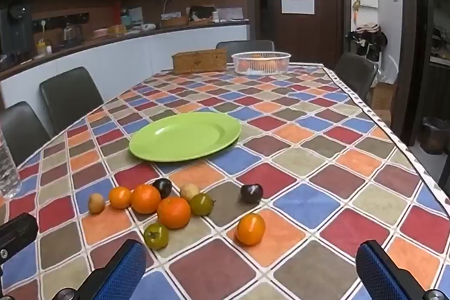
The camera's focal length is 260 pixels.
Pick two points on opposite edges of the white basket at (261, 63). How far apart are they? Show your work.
Physical size ≈ 23.5 cm
Edge pixels: (233, 63), (289, 63)
Apparent size = 289 - 233 = 56 px
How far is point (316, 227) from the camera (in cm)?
28.4
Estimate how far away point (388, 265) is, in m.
0.083
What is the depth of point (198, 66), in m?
1.112
